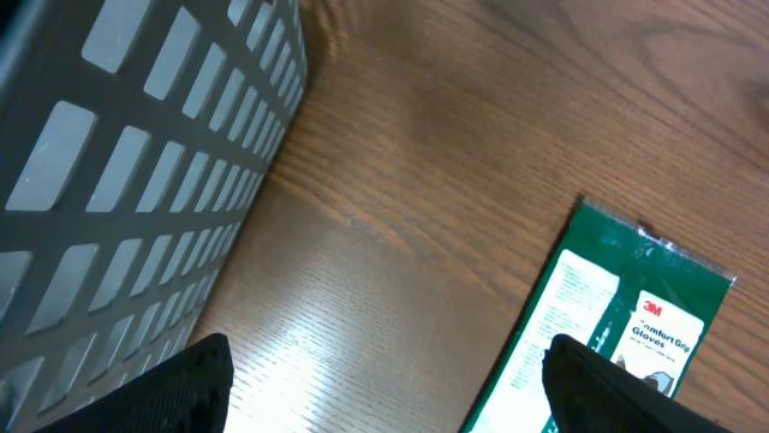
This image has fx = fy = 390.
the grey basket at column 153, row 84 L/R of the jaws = left
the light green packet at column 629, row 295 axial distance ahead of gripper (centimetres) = 18.3
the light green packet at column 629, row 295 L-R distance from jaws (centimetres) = right by 19.5
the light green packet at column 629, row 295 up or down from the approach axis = down
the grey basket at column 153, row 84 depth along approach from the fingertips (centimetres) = 4.3
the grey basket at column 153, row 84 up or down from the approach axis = up
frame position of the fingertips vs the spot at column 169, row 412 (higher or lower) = higher
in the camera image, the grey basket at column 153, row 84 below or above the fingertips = above
